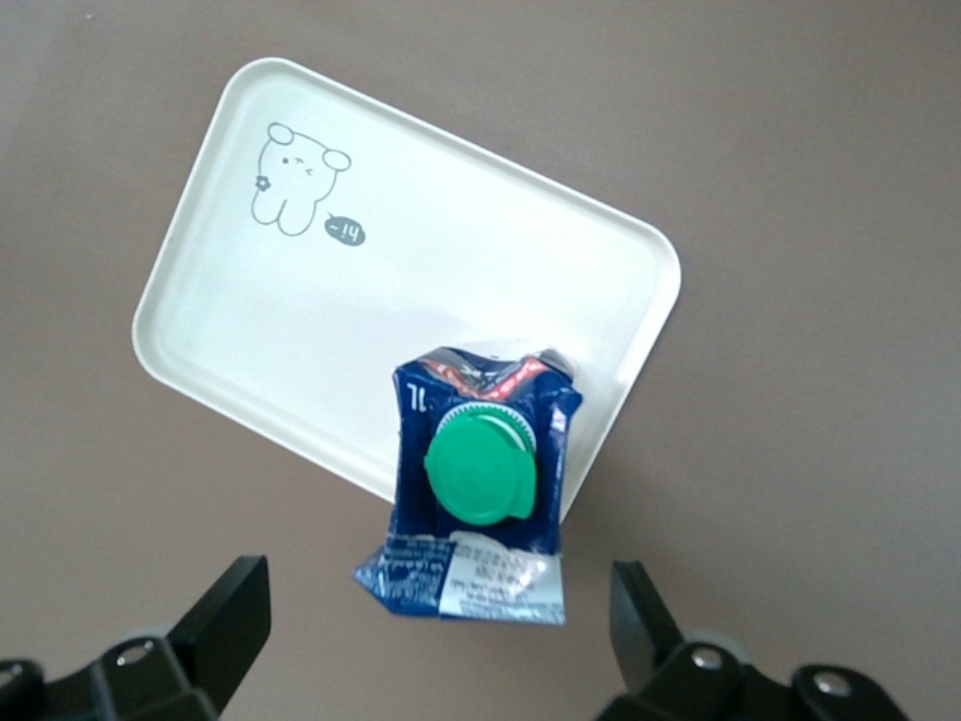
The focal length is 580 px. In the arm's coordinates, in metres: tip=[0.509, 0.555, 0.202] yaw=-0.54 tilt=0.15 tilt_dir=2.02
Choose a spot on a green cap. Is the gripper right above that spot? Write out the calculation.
Green cap: at (482, 472)
Spot straight below the gripper: (467, 528)
Gap right in the picture ~ 0.005 m
Gap up in the picture ~ 0.021 m
Picture right, in the arm's axes = (cos(yaw), sin(yaw)) = (cos(-0.54), sin(-0.54)) = (0.858, -0.514)
Picture up, in the arm's axes = (-sin(yaw), cos(yaw)) = (0.514, 0.858)
Move = gap right * picture right + gap up * picture up = 0.005 * (0.858, -0.514) + 0.021 * (0.514, 0.858) = (0.015, 0.015) m
Target = tip + move = (0.509, 0.555) + (0.015, 0.015) = (0.524, 0.570) m
Distance to move = sqrt(0.015**2 + 0.015**2) = 0.021 m
Lined up (within 0.02 m)? 0.021 >= 0.02, so no
